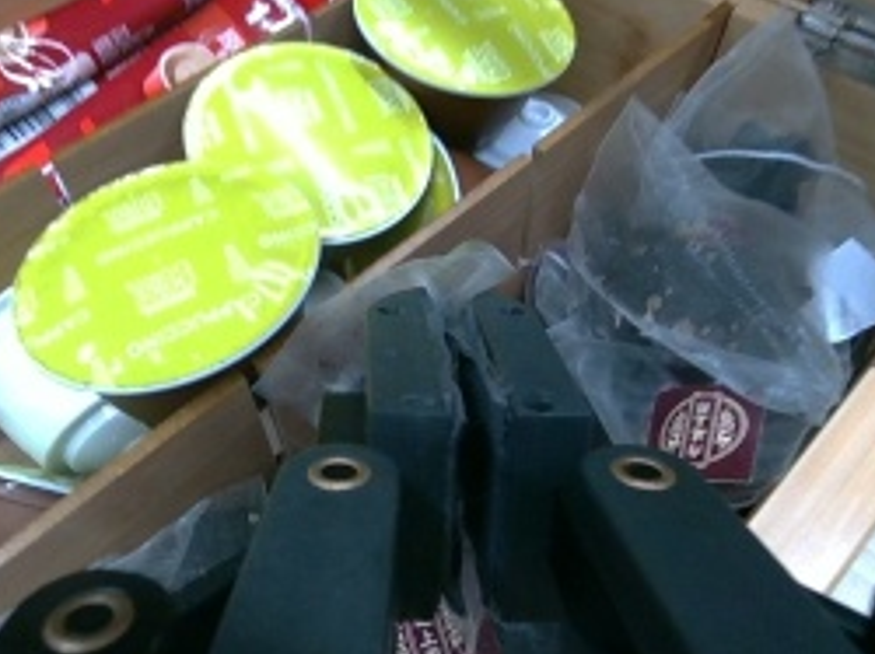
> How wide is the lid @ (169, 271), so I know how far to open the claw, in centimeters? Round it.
Around 5 centimeters.
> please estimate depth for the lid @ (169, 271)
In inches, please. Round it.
Around 5 inches.
